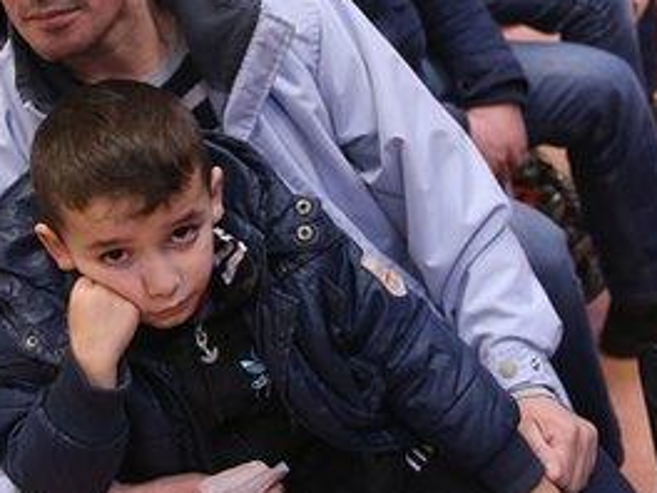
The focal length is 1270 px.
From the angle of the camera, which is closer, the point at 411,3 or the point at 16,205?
the point at 16,205

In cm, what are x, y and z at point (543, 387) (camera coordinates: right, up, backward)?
(24, -16, -145)

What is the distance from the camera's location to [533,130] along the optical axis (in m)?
2.08

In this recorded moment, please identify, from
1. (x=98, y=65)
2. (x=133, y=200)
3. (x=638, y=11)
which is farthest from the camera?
(x=638, y=11)

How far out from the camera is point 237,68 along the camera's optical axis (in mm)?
1389

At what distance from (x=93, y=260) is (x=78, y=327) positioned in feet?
0.22

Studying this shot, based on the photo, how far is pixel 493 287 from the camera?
148cm

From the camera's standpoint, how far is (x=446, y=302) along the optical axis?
59.9 inches

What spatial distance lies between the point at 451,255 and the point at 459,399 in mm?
229

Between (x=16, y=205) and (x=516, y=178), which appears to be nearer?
(x=16, y=205)

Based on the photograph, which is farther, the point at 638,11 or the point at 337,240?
the point at 638,11

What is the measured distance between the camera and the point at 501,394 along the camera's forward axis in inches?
53.3

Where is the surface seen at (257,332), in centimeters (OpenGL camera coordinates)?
(-7, -8, -126)

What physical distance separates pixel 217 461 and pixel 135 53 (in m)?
0.47

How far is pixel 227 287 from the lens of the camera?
126 cm

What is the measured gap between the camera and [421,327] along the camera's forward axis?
134 centimetres

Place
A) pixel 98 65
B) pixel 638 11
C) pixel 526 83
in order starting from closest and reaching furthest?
pixel 98 65
pixel 526 83
pixel 638 11

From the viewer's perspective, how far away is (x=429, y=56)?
6.82 ft

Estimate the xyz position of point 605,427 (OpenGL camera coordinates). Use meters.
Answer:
(0.39, -0.25, -1.79)

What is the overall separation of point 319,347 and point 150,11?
459 millimetres

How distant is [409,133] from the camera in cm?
149

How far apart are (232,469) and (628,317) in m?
1.12

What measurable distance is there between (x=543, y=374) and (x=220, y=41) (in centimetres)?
53
